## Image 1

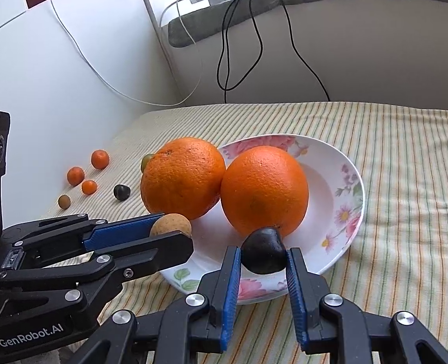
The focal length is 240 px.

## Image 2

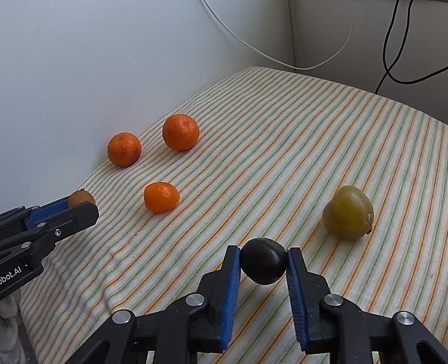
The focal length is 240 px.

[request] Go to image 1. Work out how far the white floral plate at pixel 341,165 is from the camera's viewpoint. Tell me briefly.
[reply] Estimated at 7.3 in.
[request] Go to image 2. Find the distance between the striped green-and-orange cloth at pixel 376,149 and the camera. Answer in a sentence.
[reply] The camera is 7.1 in from the striped green-and-orange cloth at pixel 376,149.
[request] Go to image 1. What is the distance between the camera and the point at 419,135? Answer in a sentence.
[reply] I'd say 8.3 in.
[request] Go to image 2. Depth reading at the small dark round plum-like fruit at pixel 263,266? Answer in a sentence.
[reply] It's about 4.3 in away.
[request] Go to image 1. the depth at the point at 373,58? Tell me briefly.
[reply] Looks like 13.5 in.
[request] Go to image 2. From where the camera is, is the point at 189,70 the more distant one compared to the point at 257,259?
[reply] Yes
